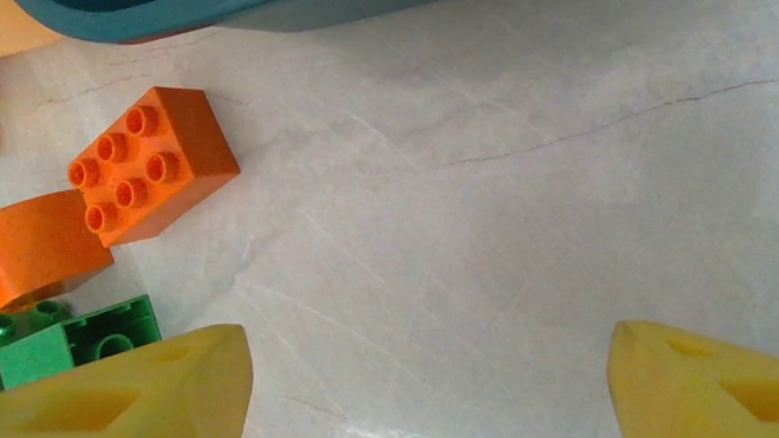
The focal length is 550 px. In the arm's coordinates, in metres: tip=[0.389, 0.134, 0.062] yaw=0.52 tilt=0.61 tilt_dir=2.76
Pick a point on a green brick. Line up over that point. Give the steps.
Green brick: at (107, 331)
Spot straight below the gripper: (505, 284)
Error right in the picture ~ -0.134 m
Error up in the picture ~ -0.025 m
Picture right, in the arm's axes = (cos(yaw), sin(yaw)) = (cos(0.52), sin(0.52)) = (0.868, 0.497)
Picture up, in the arm's axes = (-sin(yaw), cos(yaw)) = (-0.497, 0.868)
Move = error right * picture right + error up * picture up = -0.134 * (0.868, 0.497) + (-0.025) * (-0.497, 0.868) = (-0.104, -0.088) m
Target = tip + move = (0.389, 0.134) + (-0.104, -0.088) = (0.285, 0.046) m
Length of the move = sqrt((-0.104)**2 + (-0.088)**2) = 0.136 m
Already lined up (within 0.02 m)? 0.136 >= 0.02, so no
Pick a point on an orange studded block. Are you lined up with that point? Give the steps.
Orange studded block: at (162, 157)
Spot straight below the gripper: (505, 284)
Error right in the picture ~ -0.093 m
Error up in the picture ~ 0.034 m
Picture right, in the arm's axes = (cos(yaw), sin(yaw)) = (cos(0.52), sin(0.52)) = (0.868, 0.497)
Picture up, in the arm's axes = (-sin(yaw), cos(yaw)) = (-0.497, 0.868)
Move = error right * picture right + error up * picture up = -0.093 * (0.868, 0.497) + 0.034 * (-0.497, 0.868) = (-0.098, -0.017) m
Target = tip + move = (0.389, 0.134) + (-0.098, -0.017) = (0.291, 0.117) m
Length of the move = sqrt((-0.098)**2 + (-0.017)**2) = 0.099 m
Lined up (within 0.02 m)? 0.099 >= 0.02, so no
